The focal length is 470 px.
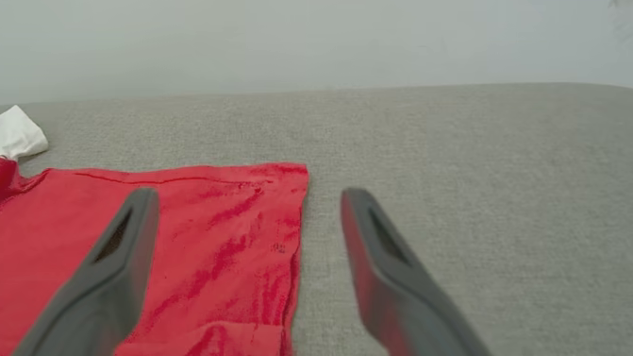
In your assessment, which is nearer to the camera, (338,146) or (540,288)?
(540,288)

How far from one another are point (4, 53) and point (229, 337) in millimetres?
615

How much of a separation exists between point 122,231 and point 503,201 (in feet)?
0.91

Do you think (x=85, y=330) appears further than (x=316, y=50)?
No

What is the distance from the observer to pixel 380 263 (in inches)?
3.35

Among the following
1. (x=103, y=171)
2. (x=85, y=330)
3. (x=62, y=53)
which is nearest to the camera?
(x=85, y=330)

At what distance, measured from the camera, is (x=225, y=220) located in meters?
0.29

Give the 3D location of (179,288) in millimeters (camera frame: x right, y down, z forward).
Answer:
(-76, 61, 248)

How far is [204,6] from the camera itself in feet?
1.88

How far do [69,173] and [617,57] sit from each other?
0.65 m

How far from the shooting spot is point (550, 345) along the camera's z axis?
0.780 ft

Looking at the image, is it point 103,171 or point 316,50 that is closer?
point 103,171

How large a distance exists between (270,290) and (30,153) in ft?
0.85

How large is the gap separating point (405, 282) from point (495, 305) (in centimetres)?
19.4

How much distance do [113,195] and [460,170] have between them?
24.8 centimetres

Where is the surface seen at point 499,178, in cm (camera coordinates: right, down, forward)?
(12.3, 0.0, 33.6)

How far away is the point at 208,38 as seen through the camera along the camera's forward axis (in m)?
0.60

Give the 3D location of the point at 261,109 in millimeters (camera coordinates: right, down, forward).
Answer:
(-52, -66, 434)

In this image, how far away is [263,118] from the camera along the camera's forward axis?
1.356 ft

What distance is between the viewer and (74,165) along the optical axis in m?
0.35

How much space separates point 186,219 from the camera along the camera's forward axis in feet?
0.96

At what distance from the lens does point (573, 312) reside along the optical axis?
25.3cm

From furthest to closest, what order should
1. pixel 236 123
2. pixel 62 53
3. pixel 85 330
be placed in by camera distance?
pixel 62 53, pixel 236 123, pixel 85 330
